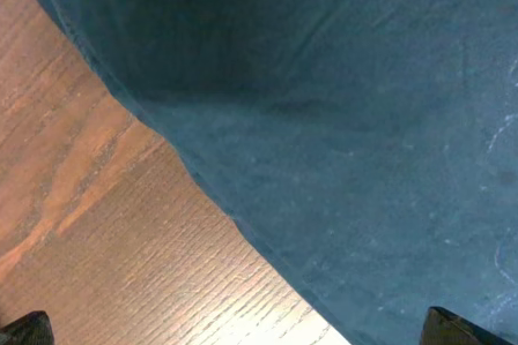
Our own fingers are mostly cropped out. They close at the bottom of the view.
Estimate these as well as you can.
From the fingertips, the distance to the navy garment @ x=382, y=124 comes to 0.175 m.
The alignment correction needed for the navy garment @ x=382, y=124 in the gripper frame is 0.087 m right and 0.022 m up.
